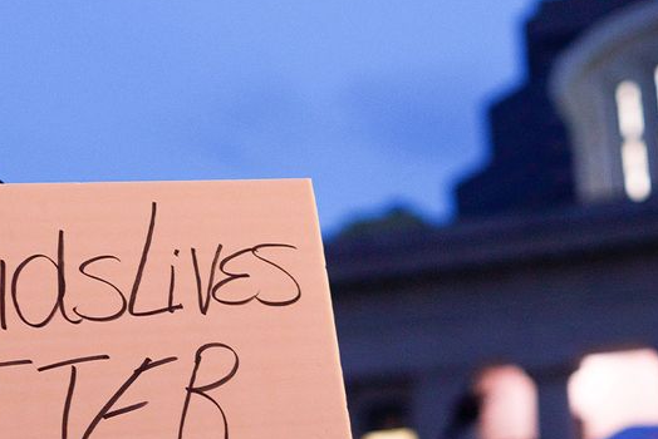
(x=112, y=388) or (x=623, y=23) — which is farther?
(x=623, y=23)

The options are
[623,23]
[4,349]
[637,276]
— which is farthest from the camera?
[623,23]

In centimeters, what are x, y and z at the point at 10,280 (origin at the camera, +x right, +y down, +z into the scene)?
(-62, 12, 290)

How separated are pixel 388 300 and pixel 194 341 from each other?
32348 millimetres

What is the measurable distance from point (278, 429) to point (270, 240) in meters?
0.41

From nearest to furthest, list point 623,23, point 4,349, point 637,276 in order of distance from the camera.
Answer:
point 4,349, point 637,276, point 623,23

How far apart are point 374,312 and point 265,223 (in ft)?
106

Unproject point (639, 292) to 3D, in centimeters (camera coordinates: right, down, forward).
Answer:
(684, 163, 3385)

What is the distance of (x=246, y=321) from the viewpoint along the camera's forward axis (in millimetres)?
3005

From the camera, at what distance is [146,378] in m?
2.87

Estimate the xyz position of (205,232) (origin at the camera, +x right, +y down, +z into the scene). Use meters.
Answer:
(-0.25, 0.03, 3.07)

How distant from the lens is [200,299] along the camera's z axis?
9.82 ft

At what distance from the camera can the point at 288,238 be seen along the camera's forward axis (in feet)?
10.3

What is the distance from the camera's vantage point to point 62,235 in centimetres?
297

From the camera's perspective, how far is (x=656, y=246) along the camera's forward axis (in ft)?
110

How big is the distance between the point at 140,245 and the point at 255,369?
341 mm

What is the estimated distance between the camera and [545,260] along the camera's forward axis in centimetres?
3413

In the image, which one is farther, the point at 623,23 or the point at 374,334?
the point at 623,23

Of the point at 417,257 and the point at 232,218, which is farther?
the point at 417,257

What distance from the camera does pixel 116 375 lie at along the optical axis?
285 centimetres

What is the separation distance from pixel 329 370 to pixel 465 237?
31.3 meters

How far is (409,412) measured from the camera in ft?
115

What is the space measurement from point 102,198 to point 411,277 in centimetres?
3197
